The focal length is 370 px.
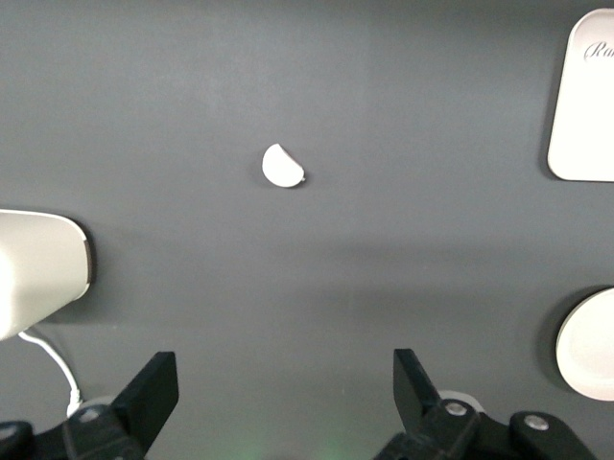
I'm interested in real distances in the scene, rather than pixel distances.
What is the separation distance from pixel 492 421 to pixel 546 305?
57.8 centimetres

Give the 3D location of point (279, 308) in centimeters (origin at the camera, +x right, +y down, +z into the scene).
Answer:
(-4.8, 11.7, 58.8)

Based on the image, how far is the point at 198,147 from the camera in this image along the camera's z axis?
1.745ft

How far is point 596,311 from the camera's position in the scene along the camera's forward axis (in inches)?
22.86

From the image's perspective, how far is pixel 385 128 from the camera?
52.4cm

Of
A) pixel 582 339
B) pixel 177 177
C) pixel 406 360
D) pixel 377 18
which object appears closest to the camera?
pixel 406 360

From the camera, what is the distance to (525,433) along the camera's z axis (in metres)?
0.09

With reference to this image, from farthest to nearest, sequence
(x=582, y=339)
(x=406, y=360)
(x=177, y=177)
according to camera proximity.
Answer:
(x=582, y=339)
(x=177, y=177)
(x=406, y=360)

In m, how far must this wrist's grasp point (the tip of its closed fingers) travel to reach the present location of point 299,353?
0.46

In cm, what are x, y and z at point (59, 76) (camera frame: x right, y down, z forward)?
(-34.8, -21.9, 51.1)

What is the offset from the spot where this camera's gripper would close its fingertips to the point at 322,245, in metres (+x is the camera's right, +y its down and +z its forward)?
(0.030, -0.045, 0.400)

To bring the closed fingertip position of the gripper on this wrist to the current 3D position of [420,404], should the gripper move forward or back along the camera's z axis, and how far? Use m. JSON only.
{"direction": "back", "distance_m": 0.050}

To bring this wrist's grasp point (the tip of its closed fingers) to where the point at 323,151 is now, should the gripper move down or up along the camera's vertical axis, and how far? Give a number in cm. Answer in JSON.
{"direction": "up", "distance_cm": 18.0}

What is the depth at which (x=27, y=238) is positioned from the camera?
45.7 centimetres

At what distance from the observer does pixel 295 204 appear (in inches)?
21.66

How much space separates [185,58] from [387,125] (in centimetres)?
29.2

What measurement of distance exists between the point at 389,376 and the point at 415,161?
1.150 feet

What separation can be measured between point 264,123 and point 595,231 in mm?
519

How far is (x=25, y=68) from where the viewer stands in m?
0.51

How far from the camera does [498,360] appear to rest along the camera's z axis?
0.61m

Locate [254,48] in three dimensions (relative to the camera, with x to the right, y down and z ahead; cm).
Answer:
(-7.5, -25.2, 50.1)

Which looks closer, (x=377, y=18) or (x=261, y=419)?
(x=377, y=18)

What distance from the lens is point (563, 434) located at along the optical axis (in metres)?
0.09

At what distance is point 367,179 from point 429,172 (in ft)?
0.29

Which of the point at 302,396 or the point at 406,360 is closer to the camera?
the point at 406,360

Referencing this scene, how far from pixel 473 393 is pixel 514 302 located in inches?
6.77
